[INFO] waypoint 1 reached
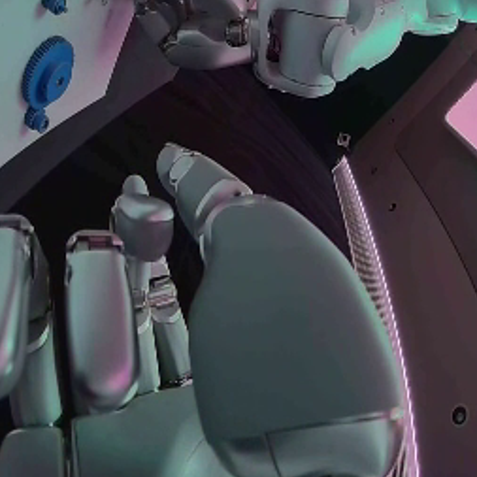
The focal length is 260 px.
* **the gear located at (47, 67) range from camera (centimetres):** 16
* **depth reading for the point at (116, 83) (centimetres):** 36
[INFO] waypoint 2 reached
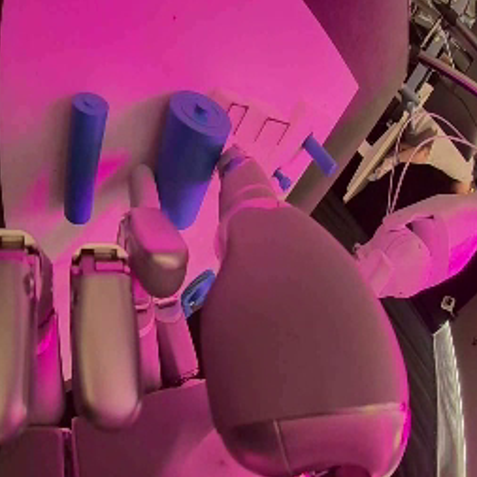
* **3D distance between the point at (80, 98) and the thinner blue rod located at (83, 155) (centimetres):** 2
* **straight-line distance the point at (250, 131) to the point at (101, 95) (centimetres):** 10
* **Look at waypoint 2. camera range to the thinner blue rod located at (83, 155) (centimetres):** 9
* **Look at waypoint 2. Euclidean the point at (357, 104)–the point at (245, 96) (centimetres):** 30
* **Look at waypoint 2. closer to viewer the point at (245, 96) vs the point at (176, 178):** point at (176, 178)
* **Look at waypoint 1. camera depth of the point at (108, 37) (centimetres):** 24
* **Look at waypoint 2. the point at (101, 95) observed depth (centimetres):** 9
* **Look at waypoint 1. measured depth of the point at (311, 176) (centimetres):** 228
